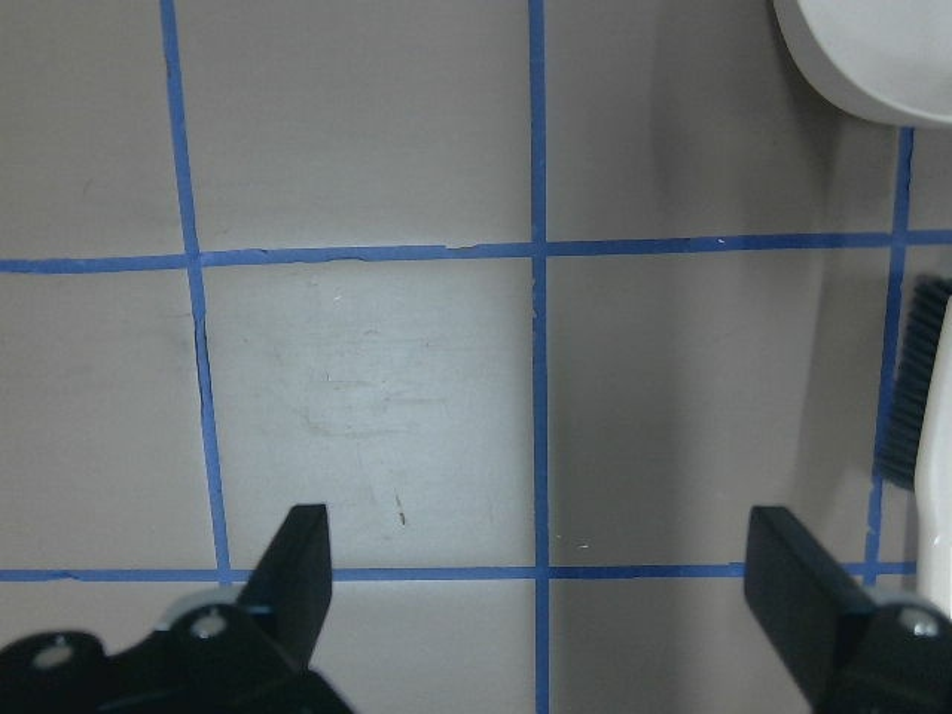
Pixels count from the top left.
Along the approach axis only, how far from the fingertips to the white dustpan (centimeters)? Round it. 33cm
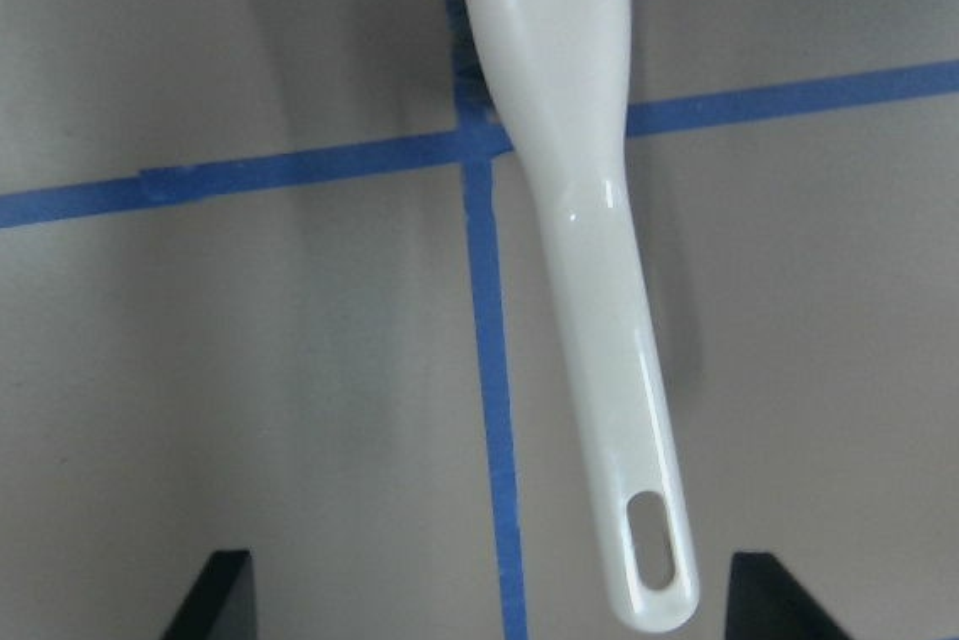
Along the approach axis only, how far from the fingertips to the white brush (centimeters)? Round it. 4cm
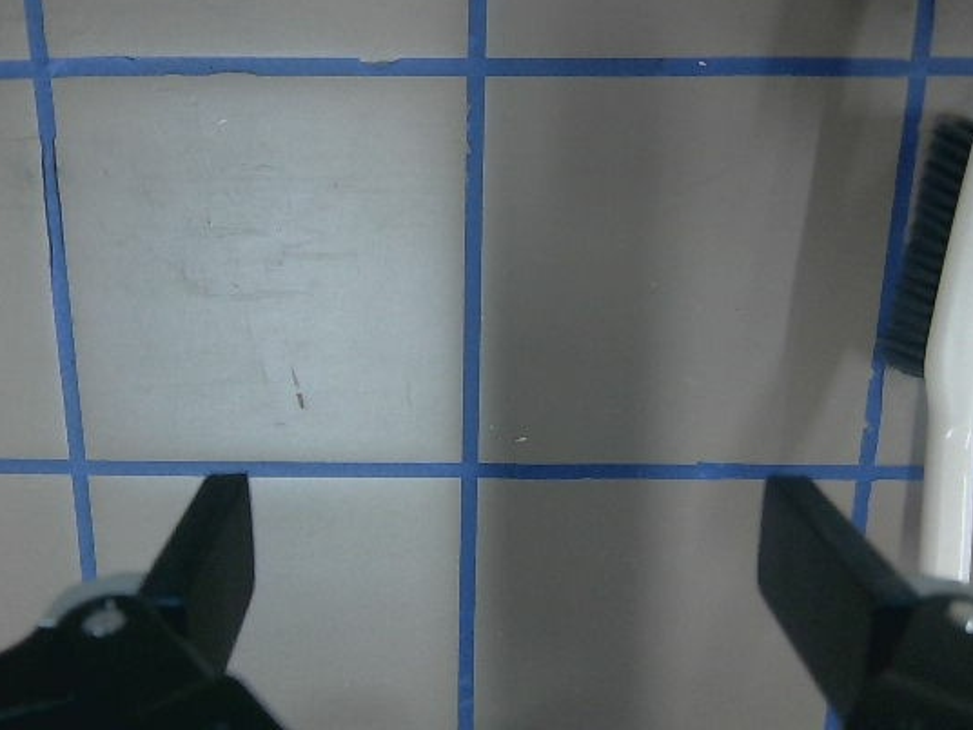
Along the approach axis only, how far from the fingertips to the handle seen at <972, 304> (centimeters)? Round it. 28cm
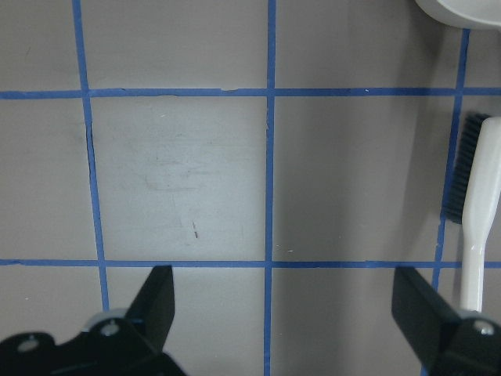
Along the approach axis only, how far from the fingertips to the handle seen at <484, 183> (centimeters)? Round it. 28cm
